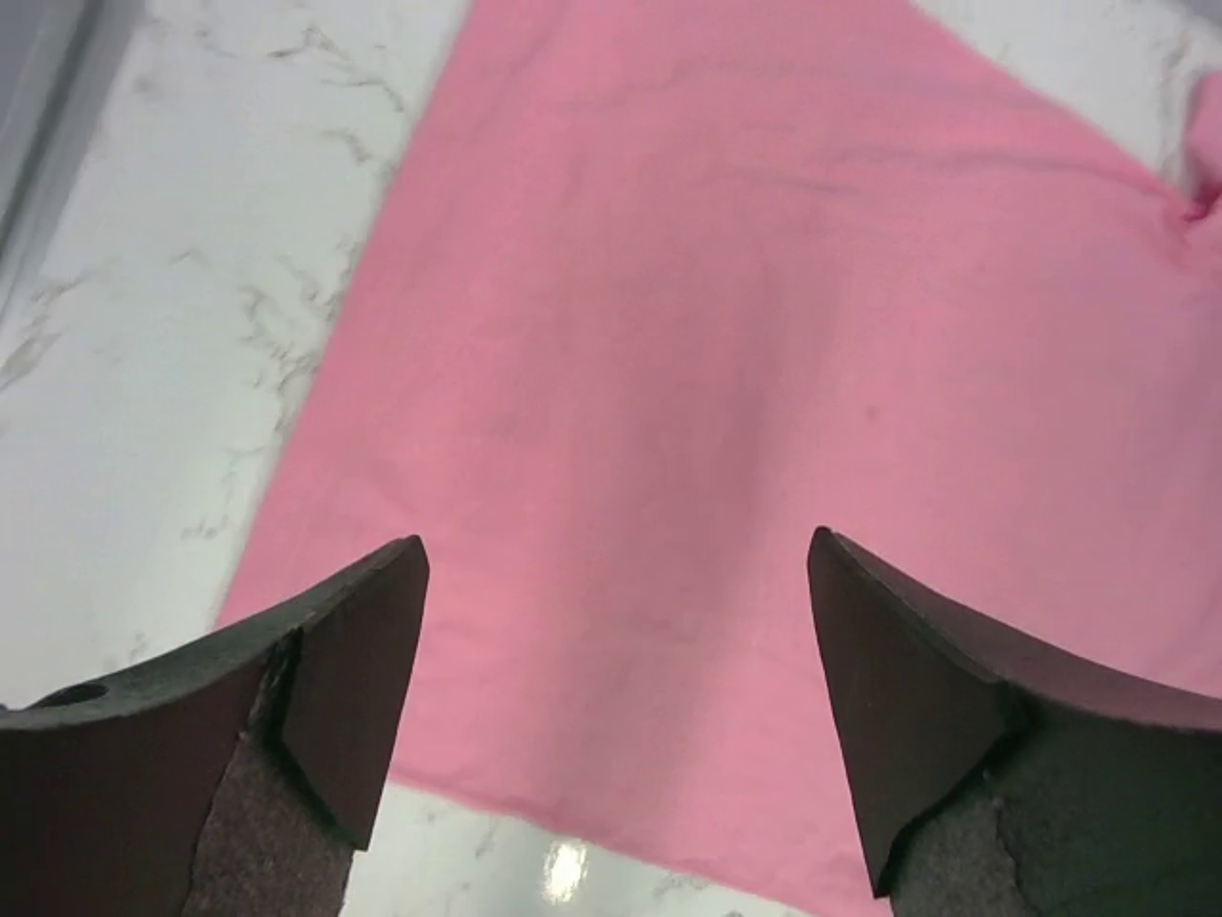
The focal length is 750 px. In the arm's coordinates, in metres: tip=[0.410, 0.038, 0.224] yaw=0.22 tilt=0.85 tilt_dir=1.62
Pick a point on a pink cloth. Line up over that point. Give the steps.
Pink cloth: at (728, 276)
Where the gripper would land: (533, 481)
Gap right in the picture ≈ 0.098 m
Gap up in the picture ≈ 0.102 m
Picture right, in the arm's axes = (cos(yaw), sin(yaw)) = (cos(0.22), sin(0.22)) = (0.976, 0.218)
Picture up, in the arm's axes = (-sin(yaw), cos(yaw)) = (-0.218, 0.976)
Move = gap right · picture right + gap up · picture up = 0.098 · (0.976, 0.218) + 0.102 · (-0.218, 0.976) = (0.073, 0.121) m
New position = tip + move = (0.410, 0.038) + (0.073, 0.121) = (0.483, 0.159) m
Length of the move = √(0.073² + 0.121²) = 0.141 m
Lined up before moving (within 0.02 m)? 0.141 ≥ 0.02, so no
